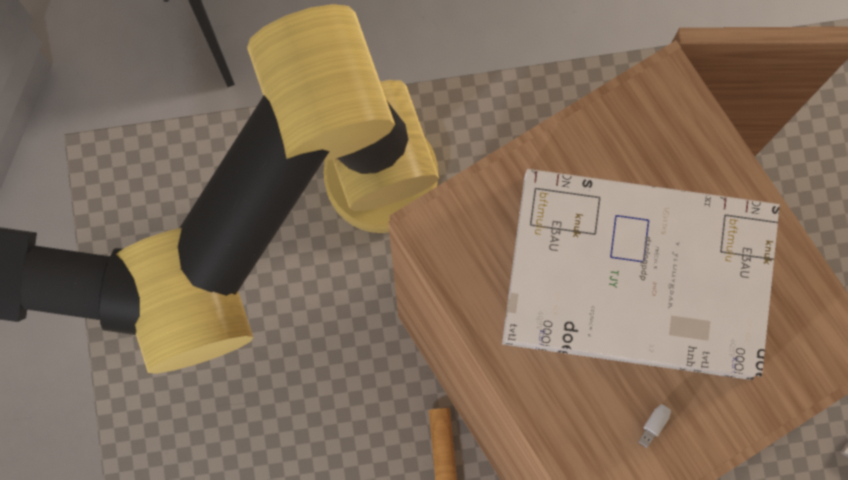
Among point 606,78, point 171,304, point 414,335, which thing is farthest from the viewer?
point 606,78

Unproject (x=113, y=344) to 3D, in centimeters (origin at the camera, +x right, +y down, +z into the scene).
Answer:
(-36.9, 12.4, 178.2)

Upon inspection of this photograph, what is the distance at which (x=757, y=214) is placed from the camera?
1.171 metres

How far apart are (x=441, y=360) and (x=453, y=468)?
247 millimetres

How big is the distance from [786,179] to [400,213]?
0.772 meters

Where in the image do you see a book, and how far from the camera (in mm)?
(642, 274), 1162 mm

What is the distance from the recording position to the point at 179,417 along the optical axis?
5.796ft

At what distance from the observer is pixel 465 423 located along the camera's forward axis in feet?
5.777

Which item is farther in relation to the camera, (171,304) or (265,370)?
(265,370)

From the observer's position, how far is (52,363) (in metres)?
2.559

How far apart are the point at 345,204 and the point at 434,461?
0.319 m

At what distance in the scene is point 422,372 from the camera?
177.7 cm

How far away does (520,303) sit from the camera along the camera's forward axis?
3.799 feet

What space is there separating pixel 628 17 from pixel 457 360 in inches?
57.35

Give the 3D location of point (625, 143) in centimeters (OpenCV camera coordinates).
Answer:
(16.3, -7.8, 121.3)

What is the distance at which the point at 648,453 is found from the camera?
1.169 meters

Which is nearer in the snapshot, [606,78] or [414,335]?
[414,335]

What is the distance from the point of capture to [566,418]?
117.3 centimetres
